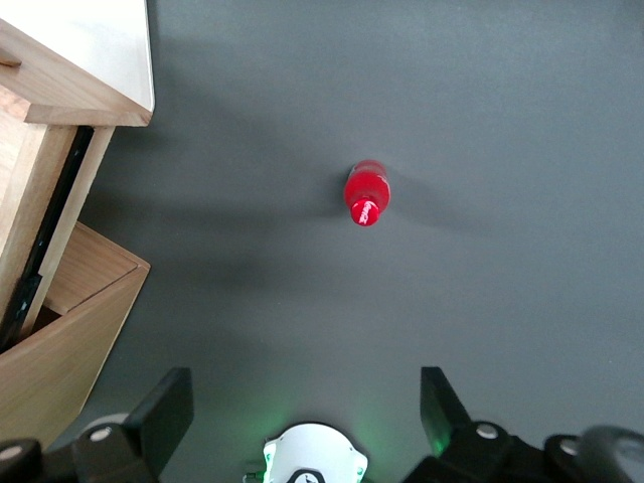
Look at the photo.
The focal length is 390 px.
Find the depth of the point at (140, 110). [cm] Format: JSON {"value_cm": 38.5}
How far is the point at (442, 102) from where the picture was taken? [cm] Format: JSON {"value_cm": 50.2}
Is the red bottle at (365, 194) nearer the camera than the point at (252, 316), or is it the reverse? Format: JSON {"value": "red bottle at (365, 194)"}
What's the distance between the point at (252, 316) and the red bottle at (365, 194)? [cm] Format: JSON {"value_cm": 35.0}
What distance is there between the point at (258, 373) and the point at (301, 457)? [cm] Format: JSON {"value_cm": 15.3}
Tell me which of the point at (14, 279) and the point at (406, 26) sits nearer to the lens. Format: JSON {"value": "point at (14, 279)"}
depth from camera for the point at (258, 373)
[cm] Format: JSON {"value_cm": 67.6}
